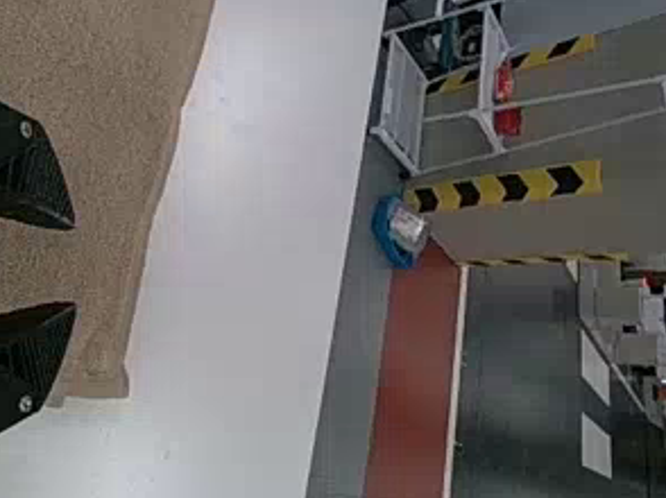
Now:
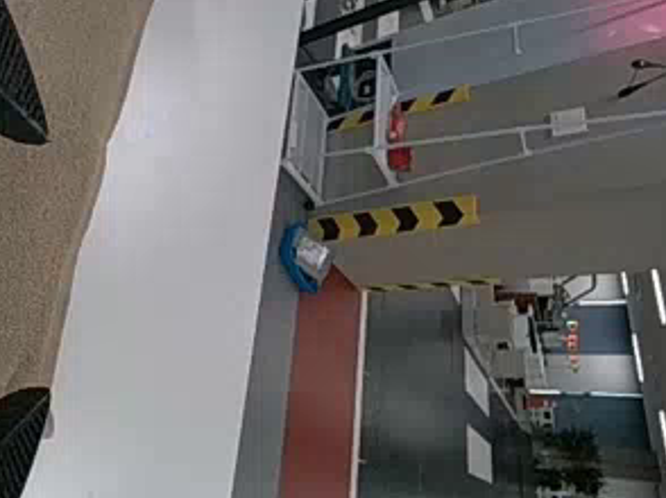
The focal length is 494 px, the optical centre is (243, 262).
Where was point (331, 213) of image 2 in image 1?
[429, 183]
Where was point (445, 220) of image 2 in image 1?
[560, 188]
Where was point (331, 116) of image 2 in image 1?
[431, 78]
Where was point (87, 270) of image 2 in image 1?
[161, 236]
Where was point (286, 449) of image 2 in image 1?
[377, 426]
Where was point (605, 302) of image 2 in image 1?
out of view
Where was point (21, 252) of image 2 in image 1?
[95, 217]
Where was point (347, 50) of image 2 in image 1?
[450, 5]
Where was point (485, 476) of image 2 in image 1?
[603, 470]
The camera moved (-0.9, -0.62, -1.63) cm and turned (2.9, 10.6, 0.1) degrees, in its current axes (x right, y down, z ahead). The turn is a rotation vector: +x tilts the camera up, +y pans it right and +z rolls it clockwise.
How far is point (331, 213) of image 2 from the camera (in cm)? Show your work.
In image 1: (429, 183)
Lens distortion: small
Without the rotation = (429, 183) rotated by (-2.9, -10.6, -0.1) degrees = (329, 212)
Shift in x = 329 − 331 = -2 px, too small to triangulate
Estimated depth ≈ 245.6 cm
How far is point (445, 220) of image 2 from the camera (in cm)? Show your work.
In image 1: (560, 188)
Lens distortion: small
Without the rotation = (560, 188) rotated by (-2.9, -10.6, -0.1) degrees = (442, 219)
Shift in x = 442 − 445 = -3 px, too small to triangulate
Estimated depth ≈ 218.8 cm
